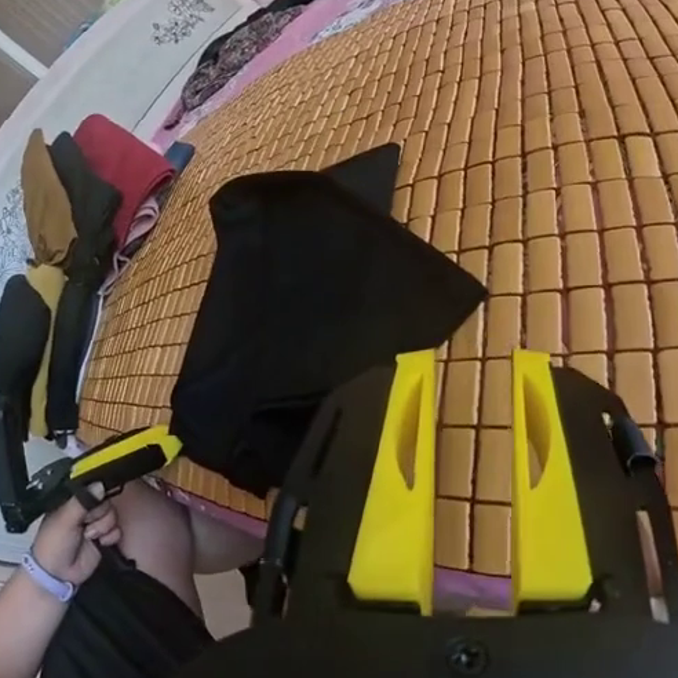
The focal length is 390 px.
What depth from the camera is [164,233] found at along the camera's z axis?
68.4 cm

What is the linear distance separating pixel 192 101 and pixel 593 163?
4.273 ft

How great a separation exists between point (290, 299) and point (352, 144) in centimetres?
19.2

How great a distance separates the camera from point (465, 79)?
0.326 m

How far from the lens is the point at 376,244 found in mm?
287

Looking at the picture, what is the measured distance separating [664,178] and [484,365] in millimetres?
163

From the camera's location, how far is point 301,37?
79.1 centimetres

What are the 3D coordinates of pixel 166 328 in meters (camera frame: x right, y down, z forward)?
(-0.228, -0.014, 0.502)

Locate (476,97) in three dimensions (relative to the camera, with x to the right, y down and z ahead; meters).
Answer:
(0.111, -0.227, 0.305)

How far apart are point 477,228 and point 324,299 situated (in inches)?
5.11

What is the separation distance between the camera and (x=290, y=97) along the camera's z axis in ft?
1.940

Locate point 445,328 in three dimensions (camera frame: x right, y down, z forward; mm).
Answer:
(63, -6, 227)

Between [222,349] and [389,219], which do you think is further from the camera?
[222,349]

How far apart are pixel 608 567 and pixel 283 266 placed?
1.123ft

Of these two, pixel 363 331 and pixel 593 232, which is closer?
pixel 593 232

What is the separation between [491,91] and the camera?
0.292m

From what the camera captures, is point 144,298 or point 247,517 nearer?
point 247,517

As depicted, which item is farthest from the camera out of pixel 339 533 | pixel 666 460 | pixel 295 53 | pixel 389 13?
pixel 295 53

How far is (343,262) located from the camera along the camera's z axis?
0.307m

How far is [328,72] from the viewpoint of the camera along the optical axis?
550 mm

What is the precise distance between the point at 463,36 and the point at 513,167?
0.900 feet

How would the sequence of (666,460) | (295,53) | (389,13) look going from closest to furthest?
(666,460) → (389,13) → (295,53)

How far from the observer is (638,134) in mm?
184
